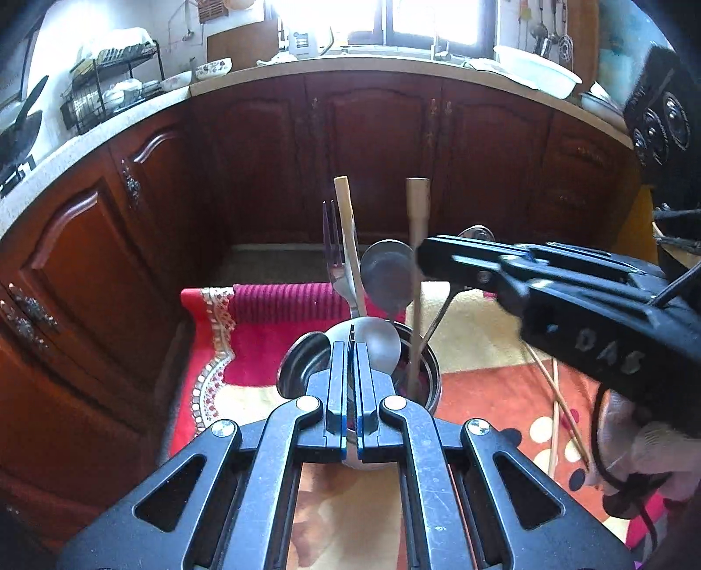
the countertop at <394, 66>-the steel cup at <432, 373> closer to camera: The steel cup.
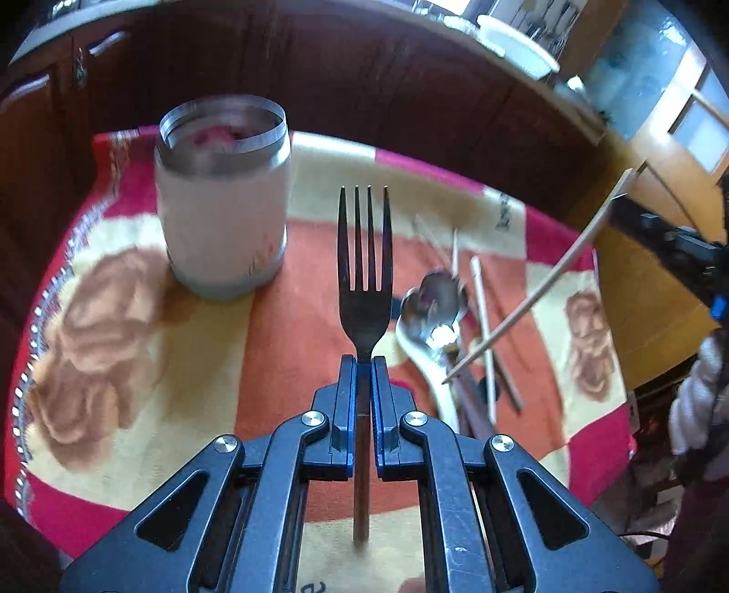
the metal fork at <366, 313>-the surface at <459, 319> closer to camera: The metal fork at <366, 313>.
